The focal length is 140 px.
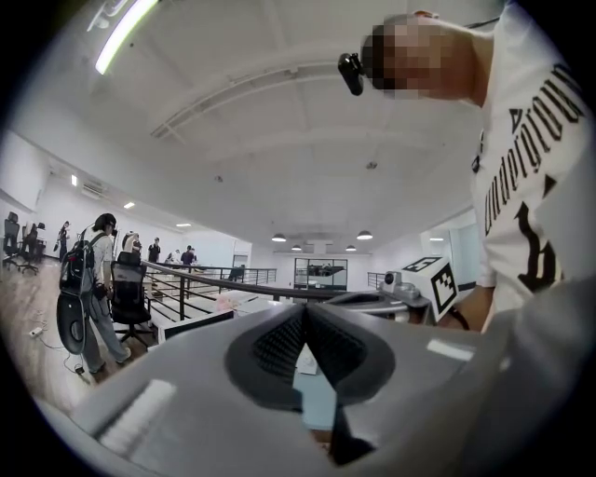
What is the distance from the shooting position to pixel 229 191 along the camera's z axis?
4.12m

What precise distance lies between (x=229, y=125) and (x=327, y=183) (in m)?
2.69

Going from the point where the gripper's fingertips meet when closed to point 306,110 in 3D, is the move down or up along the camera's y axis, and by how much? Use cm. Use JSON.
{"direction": "up", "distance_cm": 209.7}

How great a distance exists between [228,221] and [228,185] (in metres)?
1.19

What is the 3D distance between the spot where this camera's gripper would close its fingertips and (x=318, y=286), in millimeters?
8219

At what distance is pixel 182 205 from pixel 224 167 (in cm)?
141.5

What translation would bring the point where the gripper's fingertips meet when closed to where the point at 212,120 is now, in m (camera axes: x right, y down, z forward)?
(-1.548, -2.111, 1.730)

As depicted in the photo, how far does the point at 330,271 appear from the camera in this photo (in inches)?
304.21

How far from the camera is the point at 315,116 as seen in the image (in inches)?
76.40

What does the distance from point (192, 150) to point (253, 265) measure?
5360 millimetres

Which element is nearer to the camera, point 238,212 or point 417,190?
point 417,190

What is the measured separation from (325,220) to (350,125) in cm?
388.0

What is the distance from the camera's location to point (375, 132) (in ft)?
6.77

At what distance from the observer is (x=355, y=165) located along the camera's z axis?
2.95 metres

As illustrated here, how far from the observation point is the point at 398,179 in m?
3.10

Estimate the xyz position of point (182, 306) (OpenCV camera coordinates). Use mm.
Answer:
(-1660, 1010, 1519)

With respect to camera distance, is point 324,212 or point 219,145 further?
point 324,212

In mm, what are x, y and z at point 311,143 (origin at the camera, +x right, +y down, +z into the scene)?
(245, -1851, 2521)

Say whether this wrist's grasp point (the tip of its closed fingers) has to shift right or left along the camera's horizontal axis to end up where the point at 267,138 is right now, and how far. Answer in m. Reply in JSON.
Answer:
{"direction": "left", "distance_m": 0.625}

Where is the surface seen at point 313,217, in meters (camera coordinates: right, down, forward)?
(0.559, -0.731, 5.512)

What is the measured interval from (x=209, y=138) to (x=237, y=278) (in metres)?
4.86

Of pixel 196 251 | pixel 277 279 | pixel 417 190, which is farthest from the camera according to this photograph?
pixel 277 279

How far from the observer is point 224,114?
1.76m

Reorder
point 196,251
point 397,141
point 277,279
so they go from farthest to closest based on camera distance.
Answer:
1. point 277,279
2. point 196,251
3. point 397,141

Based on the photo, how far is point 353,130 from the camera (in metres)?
2.12

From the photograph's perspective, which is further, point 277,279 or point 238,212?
point 277,279

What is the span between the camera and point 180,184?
254.7cm
